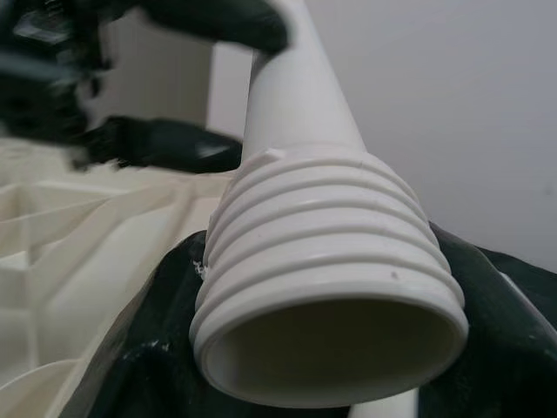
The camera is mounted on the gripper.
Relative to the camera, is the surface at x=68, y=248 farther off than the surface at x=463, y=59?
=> No.
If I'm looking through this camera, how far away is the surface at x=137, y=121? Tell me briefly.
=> Close to 152 mm.
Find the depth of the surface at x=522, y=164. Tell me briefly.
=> 437 mm, roughly.
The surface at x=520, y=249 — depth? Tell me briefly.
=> The depth is 456 mm.
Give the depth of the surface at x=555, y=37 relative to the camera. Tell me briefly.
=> The depth is 397 mm.
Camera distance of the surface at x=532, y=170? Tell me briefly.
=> About 434 mm from the camera.
